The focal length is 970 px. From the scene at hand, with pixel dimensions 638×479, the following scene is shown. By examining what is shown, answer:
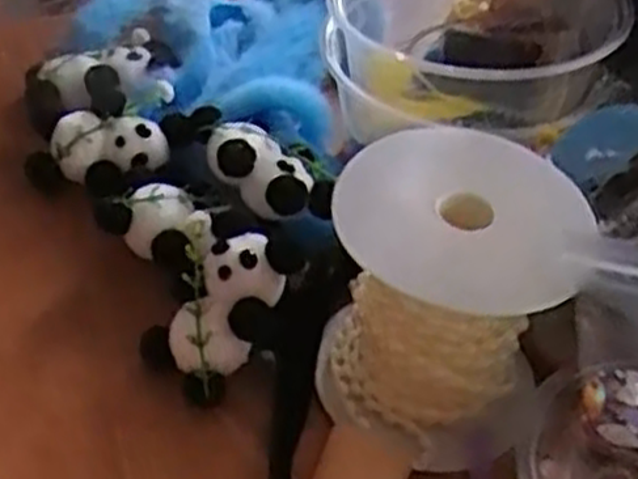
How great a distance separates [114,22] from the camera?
0.472 meters

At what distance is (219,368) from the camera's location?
1.085ft

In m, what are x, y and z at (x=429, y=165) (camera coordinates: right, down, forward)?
(0.034, -0.023, 0.305)

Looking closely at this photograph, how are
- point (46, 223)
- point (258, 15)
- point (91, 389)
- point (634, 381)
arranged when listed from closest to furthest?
point (634, 381), point (91, 389), point (46, 223), point (258, 15)

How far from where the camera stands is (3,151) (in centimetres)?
39.8

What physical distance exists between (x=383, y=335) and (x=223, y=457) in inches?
2.69

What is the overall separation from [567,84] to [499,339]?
0.135 meters

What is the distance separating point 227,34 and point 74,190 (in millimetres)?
110

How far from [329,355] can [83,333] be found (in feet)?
0.295

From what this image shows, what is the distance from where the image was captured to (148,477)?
0.319m

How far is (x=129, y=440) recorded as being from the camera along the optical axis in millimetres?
326

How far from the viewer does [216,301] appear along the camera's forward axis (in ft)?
1.080

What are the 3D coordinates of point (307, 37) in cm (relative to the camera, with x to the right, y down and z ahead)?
(-0.5, -9.1, 43.8)

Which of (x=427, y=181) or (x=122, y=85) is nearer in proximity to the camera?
(x=427, y=181)

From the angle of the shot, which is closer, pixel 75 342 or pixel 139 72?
pixel 75 342

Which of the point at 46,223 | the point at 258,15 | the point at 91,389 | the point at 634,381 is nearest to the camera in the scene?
the point at 634,381

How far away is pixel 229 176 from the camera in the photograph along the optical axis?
37.4cm

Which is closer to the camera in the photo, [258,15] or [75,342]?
[75,342]

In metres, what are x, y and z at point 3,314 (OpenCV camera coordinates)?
(-0.116, 0.028, 0.352)

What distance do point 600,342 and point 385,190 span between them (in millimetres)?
77

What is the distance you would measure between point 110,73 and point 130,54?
1.2 centimetres

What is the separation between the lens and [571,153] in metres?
0.346

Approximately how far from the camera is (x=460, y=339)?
0.978 ft
